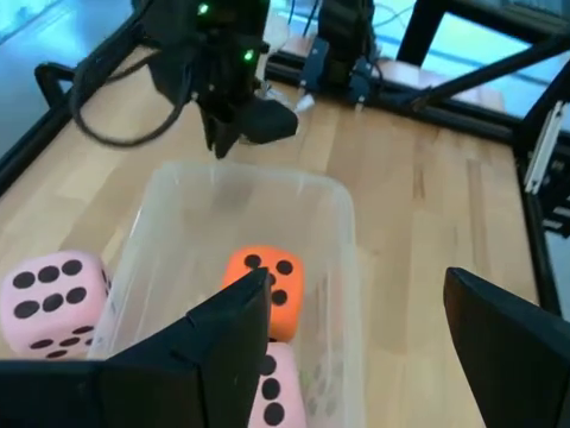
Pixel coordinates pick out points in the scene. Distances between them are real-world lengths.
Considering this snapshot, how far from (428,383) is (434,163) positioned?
369 mm

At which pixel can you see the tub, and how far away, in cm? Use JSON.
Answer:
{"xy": [343, 226], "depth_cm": 35.0}

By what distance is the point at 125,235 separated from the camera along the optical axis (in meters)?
0.479

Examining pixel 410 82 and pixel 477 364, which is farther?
pixel 410 82

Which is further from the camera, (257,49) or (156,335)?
(257,49)

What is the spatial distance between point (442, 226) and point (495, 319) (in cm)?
52.2

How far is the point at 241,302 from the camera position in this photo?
83mm

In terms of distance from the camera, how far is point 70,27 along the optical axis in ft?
7.461

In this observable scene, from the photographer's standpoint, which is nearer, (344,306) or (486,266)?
(344,306)

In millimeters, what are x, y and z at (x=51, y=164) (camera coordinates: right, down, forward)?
(-302, -64, 526)

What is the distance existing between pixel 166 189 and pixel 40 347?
6.90 inches

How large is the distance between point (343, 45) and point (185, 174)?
0.397m

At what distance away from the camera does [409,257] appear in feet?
1.695

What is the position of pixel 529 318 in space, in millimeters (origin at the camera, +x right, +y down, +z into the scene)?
(47, 20, 70)

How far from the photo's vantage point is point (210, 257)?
473mm

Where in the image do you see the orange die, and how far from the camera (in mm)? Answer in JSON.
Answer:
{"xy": [289, 285], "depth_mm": 373}

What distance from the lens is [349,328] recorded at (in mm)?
292

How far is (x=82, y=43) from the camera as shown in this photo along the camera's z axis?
219.5 centimetres

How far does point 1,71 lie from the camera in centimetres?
199.9
